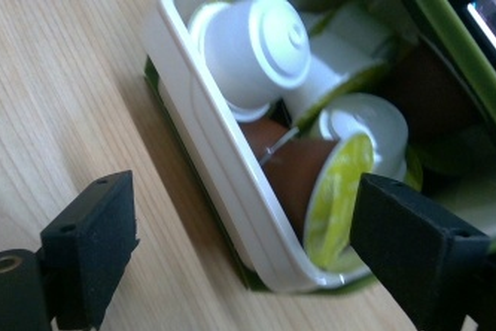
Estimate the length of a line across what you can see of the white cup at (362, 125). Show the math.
True size ≈ 3.9 cm
Edges: (327, 106), (405, 150)
Size in pixels = √((405 - 327)² + (150 - 106)²) = 90 px
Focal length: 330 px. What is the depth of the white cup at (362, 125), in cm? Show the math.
Depth = focal length · true size / size in pixels = 330 · 3.9 / 90 = 14.3 cm
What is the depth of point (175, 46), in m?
0.12
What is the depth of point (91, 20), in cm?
18.4
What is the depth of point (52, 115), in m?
0.14
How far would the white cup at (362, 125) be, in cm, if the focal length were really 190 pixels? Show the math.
Depth = focal length · true size / size in pixels = 190 · 3.9 / 90 = 8.2 cm
